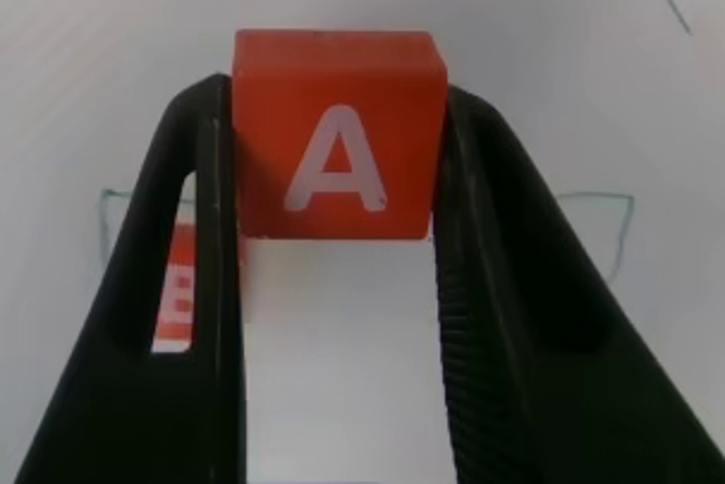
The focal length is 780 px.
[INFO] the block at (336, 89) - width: 3 cm
